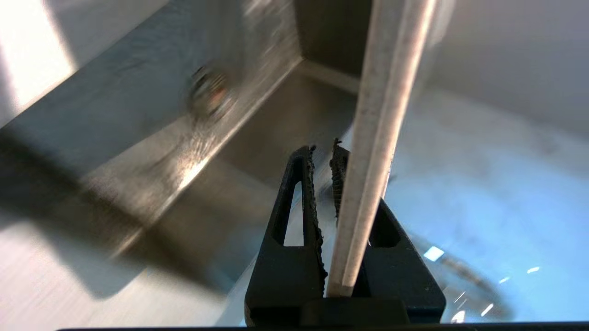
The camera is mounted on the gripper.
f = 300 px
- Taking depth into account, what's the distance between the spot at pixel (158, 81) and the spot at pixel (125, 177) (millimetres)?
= 153
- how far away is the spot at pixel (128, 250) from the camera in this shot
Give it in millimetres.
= 487
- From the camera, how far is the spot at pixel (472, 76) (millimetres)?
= 681
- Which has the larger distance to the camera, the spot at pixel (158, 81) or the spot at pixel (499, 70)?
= spot at pixel (499, 70)
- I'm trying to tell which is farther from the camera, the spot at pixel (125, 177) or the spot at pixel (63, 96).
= spot at pixel (125, 177)
